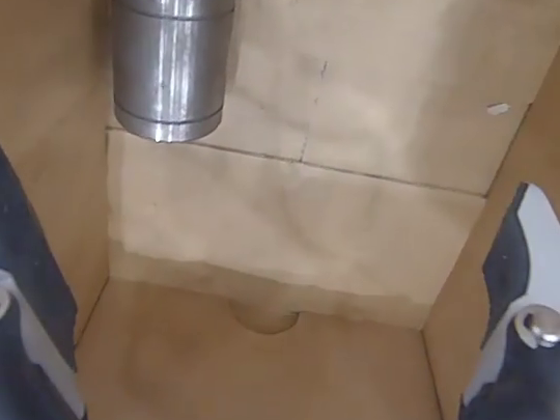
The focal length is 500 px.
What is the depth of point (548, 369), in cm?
7.8
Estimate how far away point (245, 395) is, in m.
0.284
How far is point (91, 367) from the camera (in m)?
0.278
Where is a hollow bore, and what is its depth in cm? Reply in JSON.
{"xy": [173, 56], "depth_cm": 19.9}
